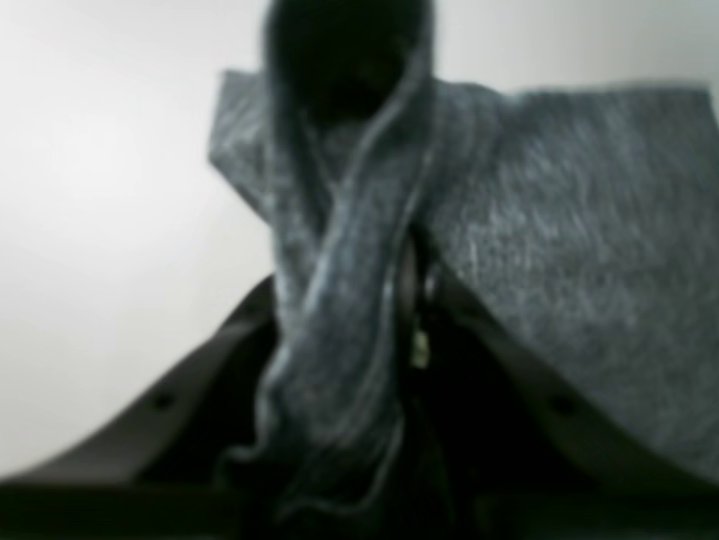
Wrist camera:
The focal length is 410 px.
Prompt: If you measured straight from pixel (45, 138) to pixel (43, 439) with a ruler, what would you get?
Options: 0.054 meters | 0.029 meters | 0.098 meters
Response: 0.098 meters

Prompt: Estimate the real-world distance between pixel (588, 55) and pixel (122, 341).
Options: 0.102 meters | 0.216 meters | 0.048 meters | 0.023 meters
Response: 0.216 meters

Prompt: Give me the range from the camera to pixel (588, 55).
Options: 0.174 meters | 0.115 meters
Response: 0.174 meters

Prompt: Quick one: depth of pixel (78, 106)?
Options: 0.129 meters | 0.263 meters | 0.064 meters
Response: 0.129 meters

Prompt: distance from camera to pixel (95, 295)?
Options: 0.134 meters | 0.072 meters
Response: 0.134 meters

